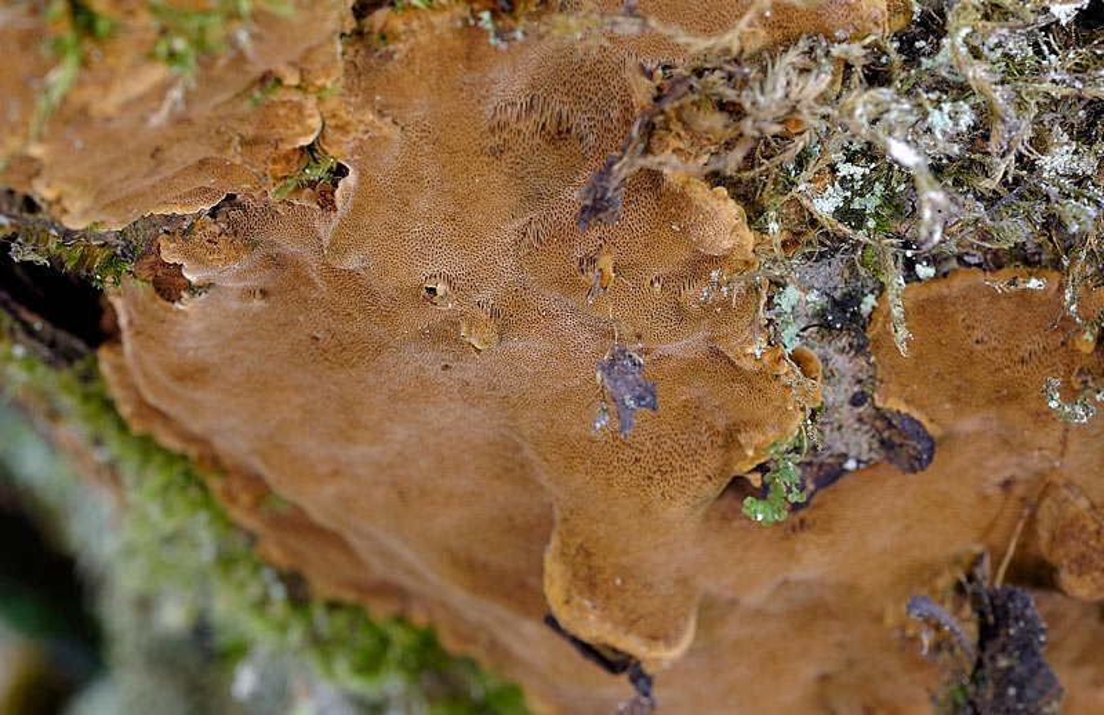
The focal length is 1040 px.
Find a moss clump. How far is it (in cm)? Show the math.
Pixel: (779, 483)
Opposite edges: (763, 525), (802, 432)
Apparent span = √((802 - 763)² + (525 - 432)²) = 101 px
Real span ≈ 1.1 cm
Depth = focal length × real span / apparent span = 1040 × 1.1 / 101 = 11.3 cm
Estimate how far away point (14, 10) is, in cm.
7.6
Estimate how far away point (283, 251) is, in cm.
10.9
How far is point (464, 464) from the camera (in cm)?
12.8
